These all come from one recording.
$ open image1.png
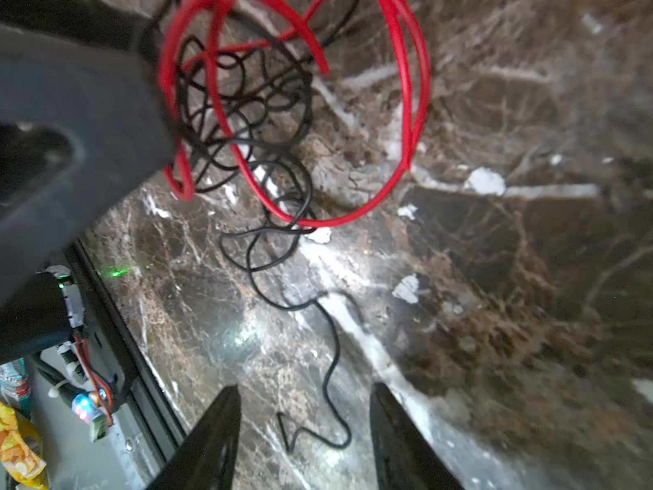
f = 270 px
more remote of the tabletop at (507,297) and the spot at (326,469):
spot at (326,469)
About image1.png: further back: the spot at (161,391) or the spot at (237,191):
spot at (161,391)
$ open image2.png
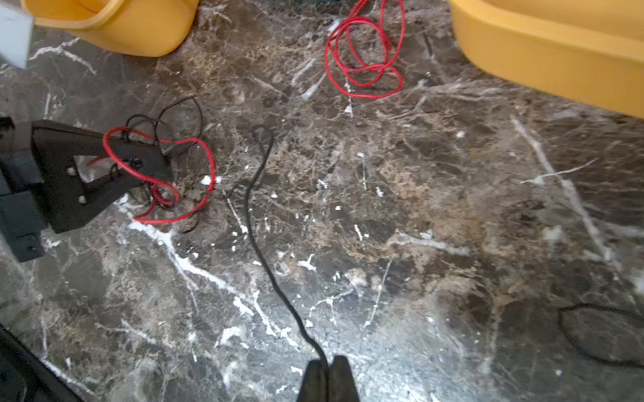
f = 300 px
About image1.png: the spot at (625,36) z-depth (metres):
0.067
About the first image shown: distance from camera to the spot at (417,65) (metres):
0.087
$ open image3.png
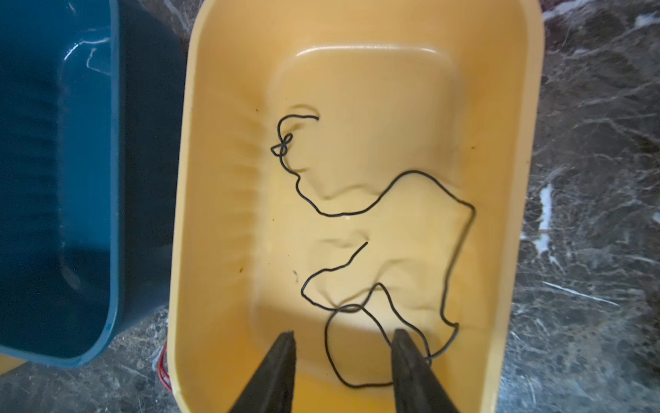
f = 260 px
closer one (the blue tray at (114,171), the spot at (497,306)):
spot at (497,306)
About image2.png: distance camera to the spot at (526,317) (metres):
0.150
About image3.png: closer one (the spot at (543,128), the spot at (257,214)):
spot at (543,128)
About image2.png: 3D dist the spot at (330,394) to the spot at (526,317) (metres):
0.128
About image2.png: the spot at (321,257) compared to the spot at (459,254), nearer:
spot at (459,254)
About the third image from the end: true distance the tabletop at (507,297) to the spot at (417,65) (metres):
0.071
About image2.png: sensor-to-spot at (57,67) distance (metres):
0.366
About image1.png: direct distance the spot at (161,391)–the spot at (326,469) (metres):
0.143
